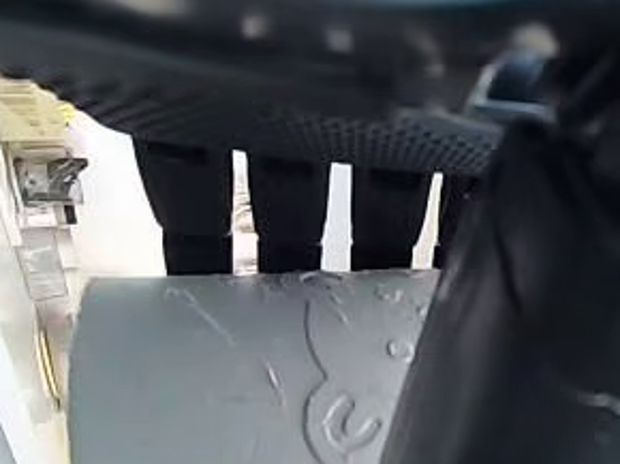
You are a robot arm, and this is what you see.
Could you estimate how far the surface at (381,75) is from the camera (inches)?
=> 2.1
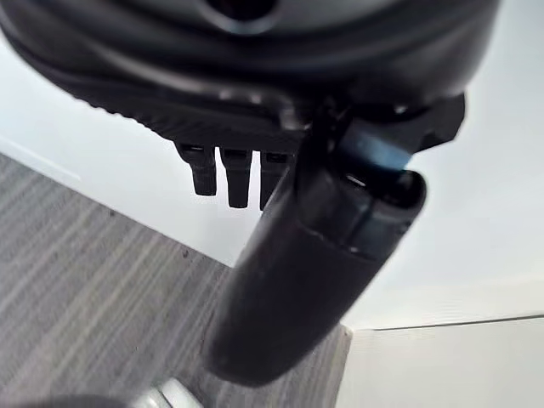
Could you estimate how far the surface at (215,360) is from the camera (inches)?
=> 3.5
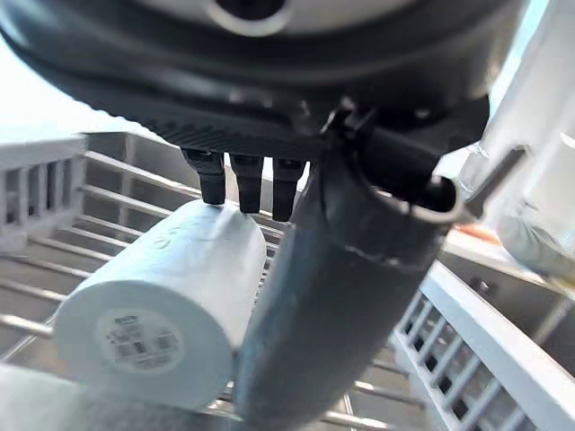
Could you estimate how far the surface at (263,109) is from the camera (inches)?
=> 2.1
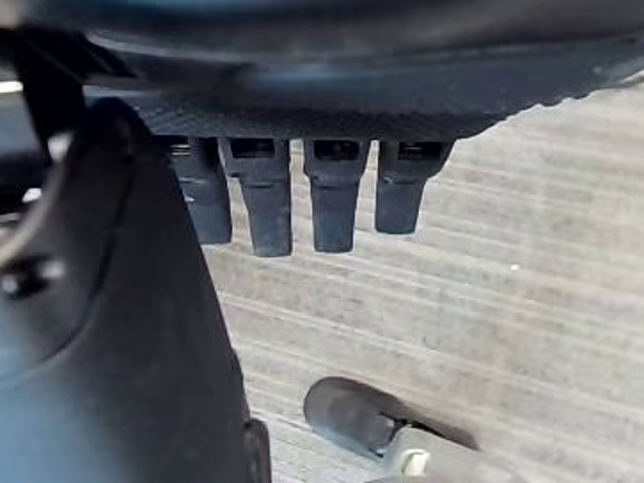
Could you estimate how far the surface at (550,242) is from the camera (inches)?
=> 21.5
